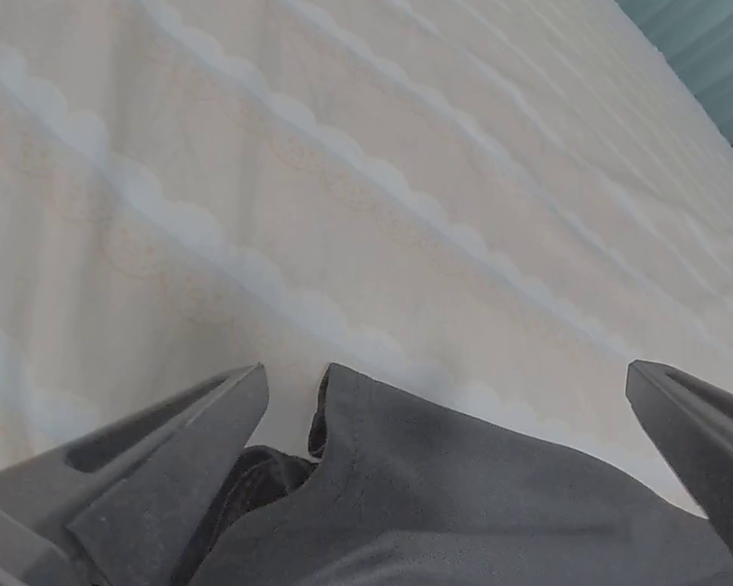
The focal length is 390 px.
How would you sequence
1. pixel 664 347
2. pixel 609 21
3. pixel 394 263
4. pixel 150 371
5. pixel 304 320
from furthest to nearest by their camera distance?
pixel 609 21
pixel 664 347
pixel 394 263
pixel 304 320
pixel 150 371

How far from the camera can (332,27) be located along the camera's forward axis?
20.4 centimetres

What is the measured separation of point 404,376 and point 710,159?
877 millimetres

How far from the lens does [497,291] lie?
0.681 feet

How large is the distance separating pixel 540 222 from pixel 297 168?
16.3cm

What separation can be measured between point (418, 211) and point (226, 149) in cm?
9.7

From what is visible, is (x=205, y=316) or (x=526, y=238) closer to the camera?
(x=205, y=316)

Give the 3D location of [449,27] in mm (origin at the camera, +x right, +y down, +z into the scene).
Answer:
(61, -210, 263)

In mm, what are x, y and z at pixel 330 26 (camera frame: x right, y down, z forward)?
(-28, -157, 204)

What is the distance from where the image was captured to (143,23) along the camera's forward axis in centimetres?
15.0

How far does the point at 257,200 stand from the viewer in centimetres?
15.9

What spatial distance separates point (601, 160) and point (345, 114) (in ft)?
0.879

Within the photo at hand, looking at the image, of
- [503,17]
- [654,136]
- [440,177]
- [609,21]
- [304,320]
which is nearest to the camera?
[304,320]

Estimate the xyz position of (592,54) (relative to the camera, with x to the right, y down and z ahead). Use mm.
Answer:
(315, -326, 424)

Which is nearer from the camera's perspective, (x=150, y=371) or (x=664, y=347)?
(x=150, y=371)

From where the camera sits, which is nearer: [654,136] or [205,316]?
[205,316]

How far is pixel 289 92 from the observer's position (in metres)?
0.180

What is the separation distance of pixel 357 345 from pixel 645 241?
307 millimetres

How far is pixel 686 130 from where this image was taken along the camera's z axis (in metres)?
0.571

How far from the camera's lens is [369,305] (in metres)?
0.172

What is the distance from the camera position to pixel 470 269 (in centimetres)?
20.3

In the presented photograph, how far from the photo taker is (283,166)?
0.168 metres

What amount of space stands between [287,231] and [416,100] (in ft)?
0.406
